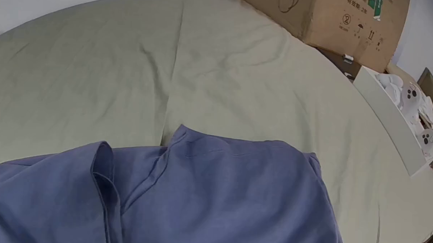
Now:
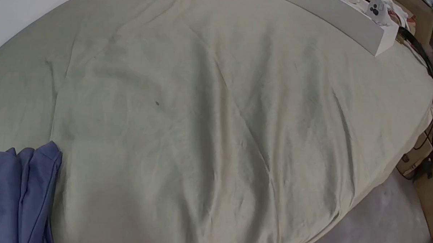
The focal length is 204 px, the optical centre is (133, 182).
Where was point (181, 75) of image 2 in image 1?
[289, 141]
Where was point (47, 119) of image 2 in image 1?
[149, 118]
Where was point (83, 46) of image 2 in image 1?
[189, 55]
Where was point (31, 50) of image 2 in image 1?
[117, 27]
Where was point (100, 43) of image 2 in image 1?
[208, 62]
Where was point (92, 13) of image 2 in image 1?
[193, 22]
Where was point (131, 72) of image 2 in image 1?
[245, 113]
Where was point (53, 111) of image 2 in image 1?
[157, 112]
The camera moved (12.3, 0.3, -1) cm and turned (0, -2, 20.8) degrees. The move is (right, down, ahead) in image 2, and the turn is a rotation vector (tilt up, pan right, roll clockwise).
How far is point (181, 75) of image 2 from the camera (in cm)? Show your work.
In image 1: (289, 141)
Lens distortion: too large to triangulate
Depth by eye ≈ 22.0 cm
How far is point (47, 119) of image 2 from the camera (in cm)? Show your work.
In image 1: (149, 118)
Lens distortion: too large to triangulate
Depth by eye ≈ 27.0 cm
